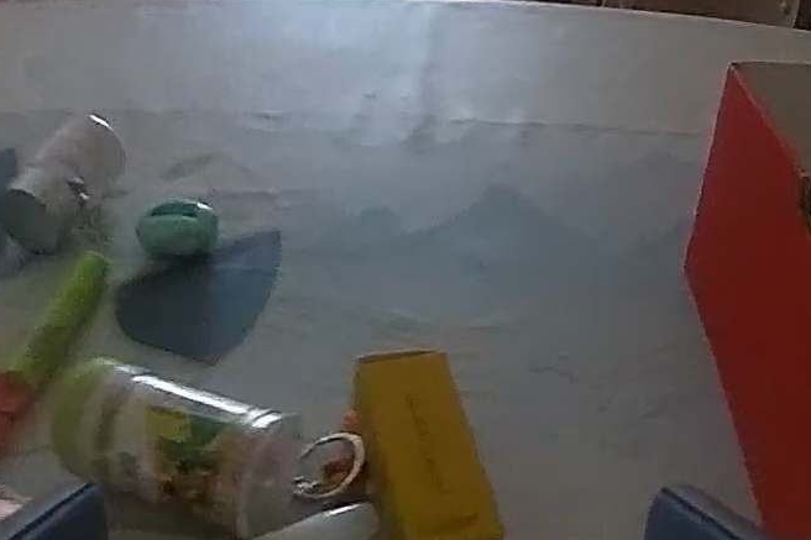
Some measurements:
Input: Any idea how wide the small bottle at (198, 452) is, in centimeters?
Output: ~3.9 cm
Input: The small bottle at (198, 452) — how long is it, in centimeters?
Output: ~8.7 cm
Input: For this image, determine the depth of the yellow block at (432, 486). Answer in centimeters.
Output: ~27.7 cm
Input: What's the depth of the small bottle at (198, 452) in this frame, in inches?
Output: ~11.1 in
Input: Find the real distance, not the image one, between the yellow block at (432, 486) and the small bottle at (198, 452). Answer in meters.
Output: ~0.073 m
